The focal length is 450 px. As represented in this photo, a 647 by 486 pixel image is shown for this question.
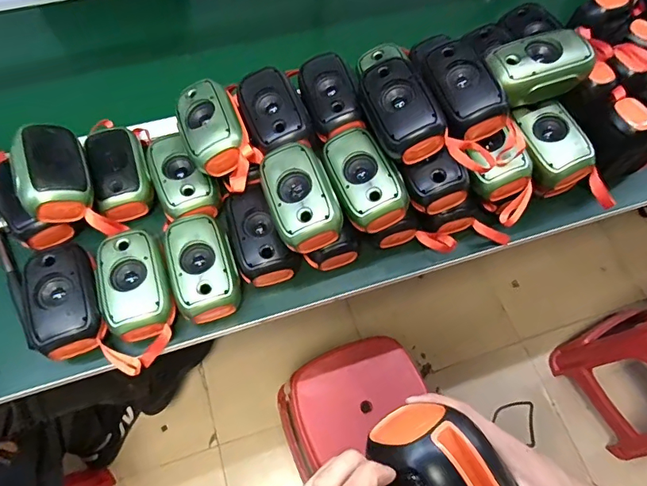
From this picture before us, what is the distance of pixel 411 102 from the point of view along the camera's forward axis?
631 millimetres

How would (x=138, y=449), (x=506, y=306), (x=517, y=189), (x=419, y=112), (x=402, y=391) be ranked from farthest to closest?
(x=506, y=306) > (x=138, y=449) > (x=402, y=391) > (x=517, y=189) > (x=419, y=112)

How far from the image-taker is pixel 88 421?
3.782ft

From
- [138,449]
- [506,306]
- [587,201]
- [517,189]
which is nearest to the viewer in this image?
[517,189]

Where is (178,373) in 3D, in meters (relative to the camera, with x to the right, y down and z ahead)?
(-0.384, 0.345, 1.185)

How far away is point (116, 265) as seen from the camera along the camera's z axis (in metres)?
0.656

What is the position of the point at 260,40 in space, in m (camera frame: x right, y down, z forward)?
(-0.197, -0.637, 1.396)

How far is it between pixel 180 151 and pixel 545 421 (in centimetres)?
140.5

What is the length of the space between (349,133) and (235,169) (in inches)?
7.33

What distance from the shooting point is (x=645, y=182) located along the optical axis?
0.881 m

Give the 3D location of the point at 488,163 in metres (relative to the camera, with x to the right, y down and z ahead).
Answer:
(0.237, -0.115, 0.637)

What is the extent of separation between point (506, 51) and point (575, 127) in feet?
0.554

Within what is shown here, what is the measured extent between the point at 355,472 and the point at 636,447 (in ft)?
4.931

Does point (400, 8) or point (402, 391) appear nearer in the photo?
point (402, 391)

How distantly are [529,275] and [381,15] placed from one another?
115.3 centimetres

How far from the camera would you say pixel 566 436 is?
1.447 m

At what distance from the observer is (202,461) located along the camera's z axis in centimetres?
130.8

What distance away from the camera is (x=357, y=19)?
1.722 meters

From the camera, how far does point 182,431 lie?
131.8cm

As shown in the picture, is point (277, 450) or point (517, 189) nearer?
point (517, 189)

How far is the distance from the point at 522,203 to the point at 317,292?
36.3 cm

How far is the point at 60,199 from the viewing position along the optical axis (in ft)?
2.104

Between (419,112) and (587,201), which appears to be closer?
(419,112)
